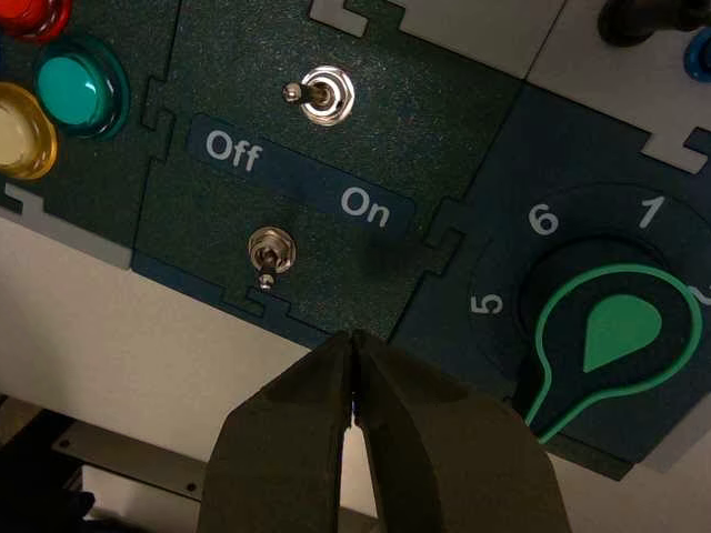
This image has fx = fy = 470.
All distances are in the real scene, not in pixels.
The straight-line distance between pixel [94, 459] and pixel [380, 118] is 48.7 cm.
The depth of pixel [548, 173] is 14.2 cm.
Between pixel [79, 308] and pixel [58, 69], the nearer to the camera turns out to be pixel [58, 69].
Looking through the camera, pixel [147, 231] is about 16.8 cm away.
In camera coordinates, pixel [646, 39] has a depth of 12.4 cm.
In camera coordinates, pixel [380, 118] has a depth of 14.2 cm.
